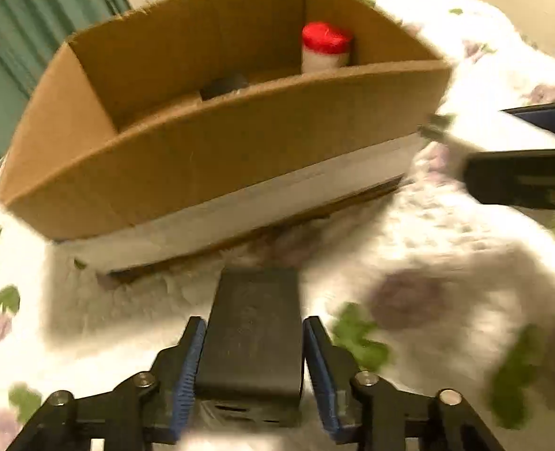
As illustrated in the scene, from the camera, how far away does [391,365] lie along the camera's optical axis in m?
0.125

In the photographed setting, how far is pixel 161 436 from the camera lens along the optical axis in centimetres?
5.7

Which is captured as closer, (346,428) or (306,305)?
(346,428)

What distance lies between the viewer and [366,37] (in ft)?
0.539

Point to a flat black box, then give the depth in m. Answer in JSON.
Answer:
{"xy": [252, 333], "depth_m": 0.102}

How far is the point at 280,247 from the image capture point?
0.183 m

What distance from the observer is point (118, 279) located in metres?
0.174

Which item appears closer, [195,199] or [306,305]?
[195,199]

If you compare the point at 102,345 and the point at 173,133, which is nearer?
the point at 173,133

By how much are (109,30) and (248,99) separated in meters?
0.196

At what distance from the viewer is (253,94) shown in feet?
0.295

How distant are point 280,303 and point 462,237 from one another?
0.396 feet

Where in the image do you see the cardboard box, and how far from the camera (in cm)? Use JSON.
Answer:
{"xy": [188, 163], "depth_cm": 10.3}

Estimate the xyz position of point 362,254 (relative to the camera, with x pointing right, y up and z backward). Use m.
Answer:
(0.051, -0.017, -0.169)

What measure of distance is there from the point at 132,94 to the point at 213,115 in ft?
0.673

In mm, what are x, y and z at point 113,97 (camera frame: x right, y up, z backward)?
(-152, 126, -227)

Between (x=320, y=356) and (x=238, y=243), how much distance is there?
0.105 m

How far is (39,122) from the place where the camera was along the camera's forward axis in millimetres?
118

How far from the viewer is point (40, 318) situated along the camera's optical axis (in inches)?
6.05
